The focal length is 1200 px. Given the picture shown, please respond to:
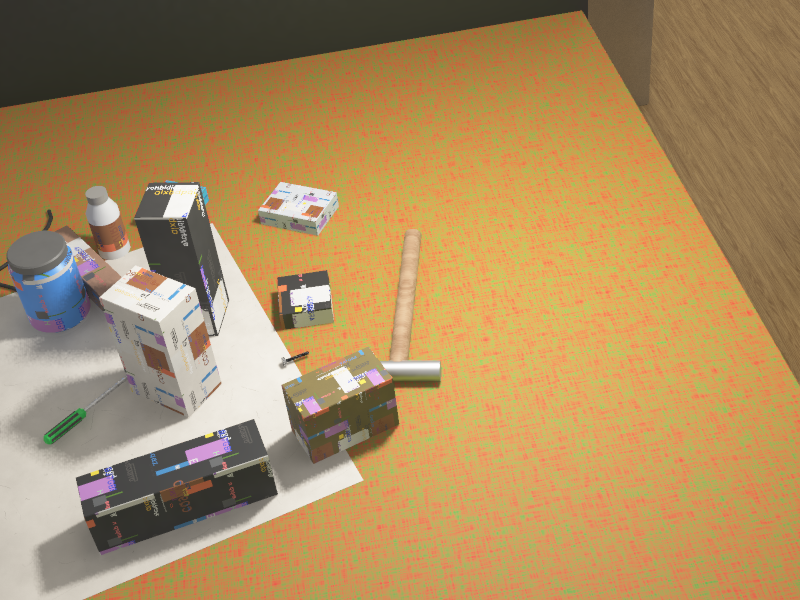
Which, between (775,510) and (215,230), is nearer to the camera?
(775,510)

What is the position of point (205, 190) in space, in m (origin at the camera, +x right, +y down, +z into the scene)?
(-0.299, -0.169, 1.848)

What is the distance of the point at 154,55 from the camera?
2.11m

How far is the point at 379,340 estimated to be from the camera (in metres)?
1.60

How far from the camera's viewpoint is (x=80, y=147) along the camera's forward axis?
6.598 ft

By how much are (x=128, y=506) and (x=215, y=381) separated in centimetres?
25.1

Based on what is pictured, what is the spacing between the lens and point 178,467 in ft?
4.50

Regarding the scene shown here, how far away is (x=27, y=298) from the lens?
1625 mm

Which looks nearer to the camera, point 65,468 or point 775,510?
point 775,510

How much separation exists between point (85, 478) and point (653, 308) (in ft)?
2.48

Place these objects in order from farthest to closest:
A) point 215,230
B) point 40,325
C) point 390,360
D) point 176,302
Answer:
point 215,230, point 40,325, point 390,360, point 176,302

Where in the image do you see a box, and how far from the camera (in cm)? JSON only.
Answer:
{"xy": [183, 244], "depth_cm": 152.6}

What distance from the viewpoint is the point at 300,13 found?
2104 millimetres

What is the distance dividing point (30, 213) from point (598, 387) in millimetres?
946

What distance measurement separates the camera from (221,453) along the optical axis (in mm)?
1380

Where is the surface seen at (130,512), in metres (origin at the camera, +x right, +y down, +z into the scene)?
(-0.303, 0.239, 1.350)

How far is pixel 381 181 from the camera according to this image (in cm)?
186.1

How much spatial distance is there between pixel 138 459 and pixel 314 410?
0.21m
